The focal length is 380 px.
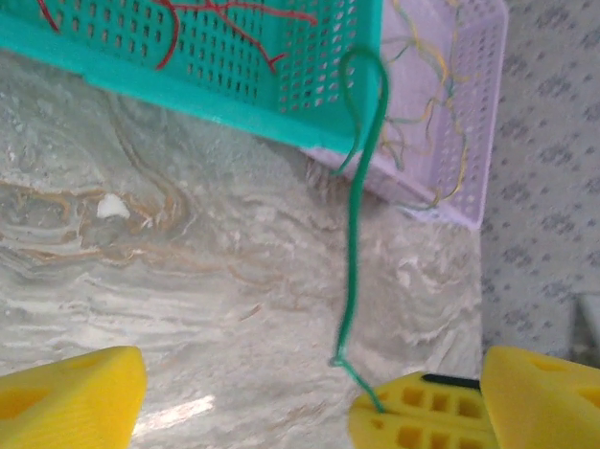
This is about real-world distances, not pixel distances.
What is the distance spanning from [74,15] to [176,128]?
0.096 m

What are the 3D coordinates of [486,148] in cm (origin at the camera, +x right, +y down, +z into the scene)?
(24.2, -9.8, 48.2)

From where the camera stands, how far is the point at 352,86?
0.301 meters

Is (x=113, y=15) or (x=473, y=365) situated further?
(x=473, y=365)

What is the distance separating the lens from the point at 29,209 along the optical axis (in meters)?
0.240

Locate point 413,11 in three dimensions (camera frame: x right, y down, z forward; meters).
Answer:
(0.156, -0.292, 0.509)

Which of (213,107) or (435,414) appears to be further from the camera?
(213,107)

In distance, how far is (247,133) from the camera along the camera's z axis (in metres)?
0.344

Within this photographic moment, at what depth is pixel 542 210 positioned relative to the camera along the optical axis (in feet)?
2.091

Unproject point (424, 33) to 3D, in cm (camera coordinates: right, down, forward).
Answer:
(17.5, -27.0, 52.5)

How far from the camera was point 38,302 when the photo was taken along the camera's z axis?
242 mm

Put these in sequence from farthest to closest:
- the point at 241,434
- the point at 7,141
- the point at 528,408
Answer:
1. the point at 241,434
2. the point at 7,141
3. the point at 528,408

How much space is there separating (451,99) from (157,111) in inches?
16.68

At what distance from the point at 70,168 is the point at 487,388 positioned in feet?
0.889

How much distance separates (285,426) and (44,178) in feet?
0.983

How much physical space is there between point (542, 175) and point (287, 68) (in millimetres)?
521

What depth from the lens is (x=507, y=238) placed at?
0.681 m

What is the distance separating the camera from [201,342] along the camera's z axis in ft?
1.027

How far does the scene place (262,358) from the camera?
0.351 meters

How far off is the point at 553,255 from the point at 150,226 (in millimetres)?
643

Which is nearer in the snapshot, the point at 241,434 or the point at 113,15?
the point at 113,15

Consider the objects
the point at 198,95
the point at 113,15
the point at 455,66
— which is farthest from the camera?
the point at 455,66

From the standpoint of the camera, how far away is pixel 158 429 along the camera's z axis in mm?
289
